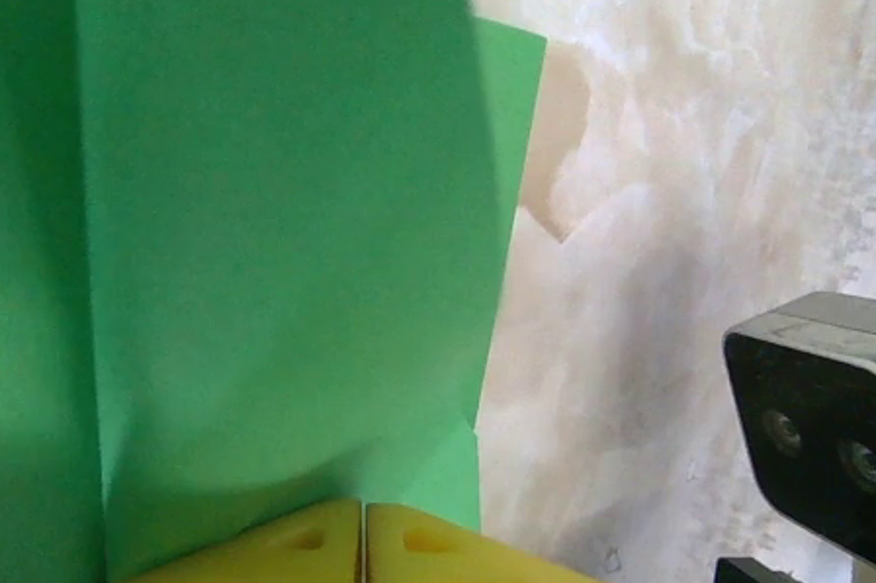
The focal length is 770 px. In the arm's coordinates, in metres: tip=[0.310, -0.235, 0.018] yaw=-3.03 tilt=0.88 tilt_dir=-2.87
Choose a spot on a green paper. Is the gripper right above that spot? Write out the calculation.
Green paper: at (274, 175)
Going straight down, the gripper lands at: (337, 525)
Gap right in the picture ~ -0.012 m
Gap up in the picture ~ 0.047 m
Picture right, in the arm's axes = (cos(yaw), sin(yaw)) = (cos(-3.03), sin(-3.03)) = (-0.994, -0.111)
Picture up, in the arm's axes = (-sin(yaw), cos(yaw)) = (0.111, -0.994)
Move = gap right * picture right + gap up * picture up = -0.012 * (-0.994, -0.111) + 0.047 * (0.111, -0.994) = (0.017, -0.045) m
New position = tip + move = (0.310, -0.235) + (0.017, -0.045) = (0.327, -0.280) m
Distance to move = sqrt(0.017**2 + (-0.045)**2) = 0.048 m
Lined up (within 0.02 m)? 0.048 >= 0.02, so no
